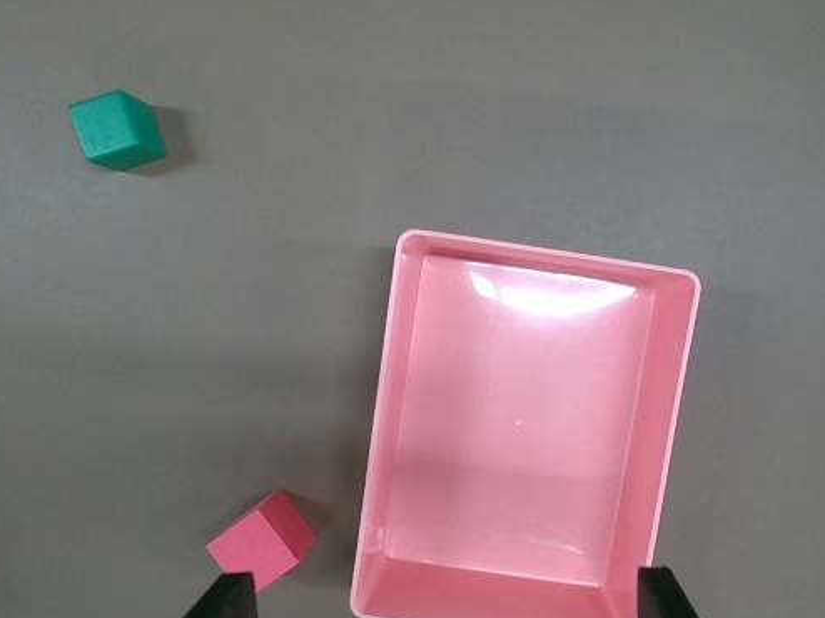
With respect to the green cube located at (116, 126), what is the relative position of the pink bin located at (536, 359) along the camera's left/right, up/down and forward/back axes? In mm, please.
Right by 363mm, down by 201mm and forward by 60mm.
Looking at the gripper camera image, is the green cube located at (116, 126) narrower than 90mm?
Yes.
